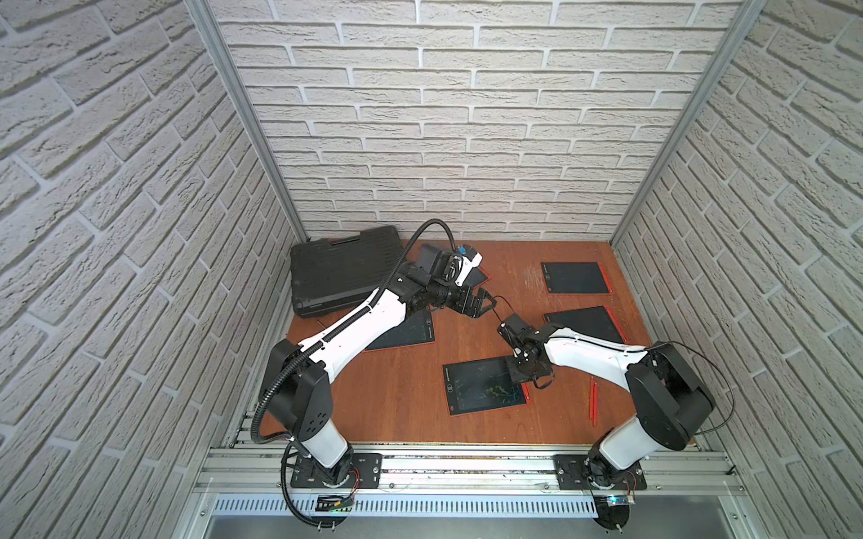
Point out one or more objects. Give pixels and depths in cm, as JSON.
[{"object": "black plastic tool case", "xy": [336, 272], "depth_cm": 106.4}]
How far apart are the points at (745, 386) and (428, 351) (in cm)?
75.3
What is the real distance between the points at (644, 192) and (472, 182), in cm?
56.1
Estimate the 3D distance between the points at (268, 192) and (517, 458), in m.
1.043
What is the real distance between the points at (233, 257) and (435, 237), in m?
0.673
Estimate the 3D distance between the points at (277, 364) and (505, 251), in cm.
90.4
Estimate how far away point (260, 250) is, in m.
0.980
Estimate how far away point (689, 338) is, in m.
0.894
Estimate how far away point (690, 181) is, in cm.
89.4
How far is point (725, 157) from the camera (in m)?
0.780
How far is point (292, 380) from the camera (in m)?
0.491
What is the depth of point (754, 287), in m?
0.704
